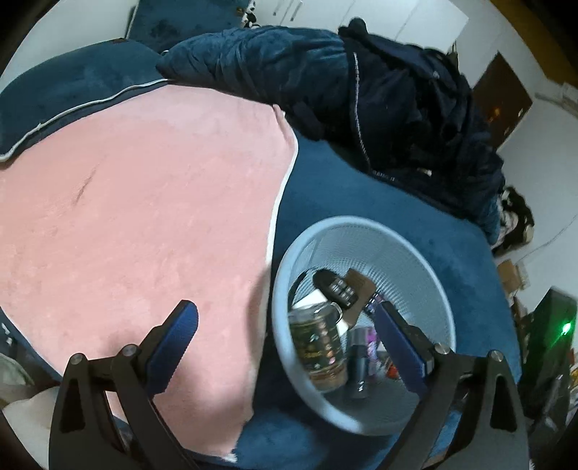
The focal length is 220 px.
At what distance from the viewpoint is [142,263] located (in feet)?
0.676

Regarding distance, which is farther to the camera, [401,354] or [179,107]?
[179,107]

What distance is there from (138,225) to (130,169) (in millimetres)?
114

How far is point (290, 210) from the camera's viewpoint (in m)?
0.350

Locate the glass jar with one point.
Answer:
(321, 347)

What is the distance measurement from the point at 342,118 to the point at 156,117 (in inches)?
18.26

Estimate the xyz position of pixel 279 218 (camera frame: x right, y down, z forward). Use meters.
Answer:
(-0.014, -0.033, 0.331)

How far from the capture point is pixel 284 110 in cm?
58.1

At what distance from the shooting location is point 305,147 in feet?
1.681

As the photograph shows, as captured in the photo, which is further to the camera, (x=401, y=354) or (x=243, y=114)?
(x=243, y=114)

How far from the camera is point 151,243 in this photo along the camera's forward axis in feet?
0.733

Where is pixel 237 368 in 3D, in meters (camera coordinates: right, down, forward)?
(-0.049, 0.125, 0.188)

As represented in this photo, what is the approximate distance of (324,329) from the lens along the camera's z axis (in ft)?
0.576

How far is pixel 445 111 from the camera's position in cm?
44.6

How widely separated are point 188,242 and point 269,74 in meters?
0.542

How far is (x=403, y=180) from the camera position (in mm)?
587

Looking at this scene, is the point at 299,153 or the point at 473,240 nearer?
the point at 299,153

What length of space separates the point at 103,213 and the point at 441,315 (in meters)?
0.476

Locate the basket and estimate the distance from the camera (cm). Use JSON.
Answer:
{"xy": [365, 225], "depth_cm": 27.9}
